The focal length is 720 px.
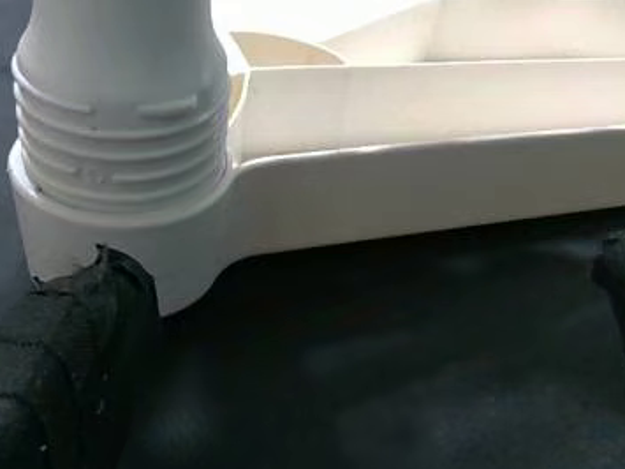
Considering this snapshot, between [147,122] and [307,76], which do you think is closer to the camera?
[147,122]

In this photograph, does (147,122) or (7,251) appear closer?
(147,122)

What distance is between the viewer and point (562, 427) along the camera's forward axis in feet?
0.597

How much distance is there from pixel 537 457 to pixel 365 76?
0.106 meters

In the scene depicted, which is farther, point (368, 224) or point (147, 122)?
point (368, 224)

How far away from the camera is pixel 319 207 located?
0.634 ft

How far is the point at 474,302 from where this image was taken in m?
0.214

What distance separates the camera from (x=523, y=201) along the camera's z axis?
225 mm

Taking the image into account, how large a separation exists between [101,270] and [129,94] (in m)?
0.056

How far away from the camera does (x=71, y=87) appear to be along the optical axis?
13.7 cm

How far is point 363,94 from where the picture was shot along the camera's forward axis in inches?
7.47

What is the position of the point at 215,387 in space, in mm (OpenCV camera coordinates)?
(-24, 38, 179)

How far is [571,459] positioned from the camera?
17.5cm

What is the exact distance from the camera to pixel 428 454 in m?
0.172

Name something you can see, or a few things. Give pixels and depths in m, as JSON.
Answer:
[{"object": "ribbed socket", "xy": [124, 122], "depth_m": 0.140}]

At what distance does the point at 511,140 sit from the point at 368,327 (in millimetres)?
66

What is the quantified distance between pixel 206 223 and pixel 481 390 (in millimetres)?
85

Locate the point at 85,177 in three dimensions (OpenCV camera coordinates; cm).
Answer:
(-4.7, -1.2, 14.7)
